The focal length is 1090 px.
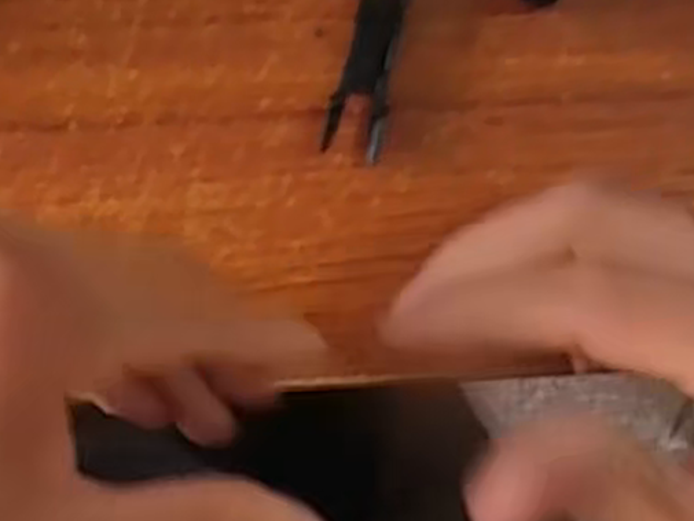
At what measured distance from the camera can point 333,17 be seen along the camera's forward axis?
0.263 m

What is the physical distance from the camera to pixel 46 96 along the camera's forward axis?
0.833 feet

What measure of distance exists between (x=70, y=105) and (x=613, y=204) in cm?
12.6

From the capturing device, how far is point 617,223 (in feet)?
0.685

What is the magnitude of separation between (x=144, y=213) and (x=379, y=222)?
0.055m

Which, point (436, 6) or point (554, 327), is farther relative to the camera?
point (436, 6)

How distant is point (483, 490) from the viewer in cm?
18.7

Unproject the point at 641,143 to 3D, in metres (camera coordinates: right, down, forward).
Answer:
(0.070, -0.028, 0.266)

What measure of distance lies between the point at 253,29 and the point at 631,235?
105 millimetres

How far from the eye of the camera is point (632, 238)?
0.206 m

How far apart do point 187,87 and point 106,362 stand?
10.9 cm

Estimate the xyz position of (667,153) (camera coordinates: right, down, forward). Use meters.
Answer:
(0.076, -0.025, 0.267)

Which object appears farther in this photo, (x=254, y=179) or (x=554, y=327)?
(x=254, y=179)

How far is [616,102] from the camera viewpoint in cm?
26.6

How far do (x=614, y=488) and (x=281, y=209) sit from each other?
0.337 feet

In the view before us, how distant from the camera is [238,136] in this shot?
0.258m

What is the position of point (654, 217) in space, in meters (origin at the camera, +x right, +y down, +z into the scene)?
(0.057, -0.008, 0.208)

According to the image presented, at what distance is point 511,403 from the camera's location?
374 millimetres

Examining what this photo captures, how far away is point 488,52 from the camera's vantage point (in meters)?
0.265

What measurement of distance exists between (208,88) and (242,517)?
11.7 centimetres
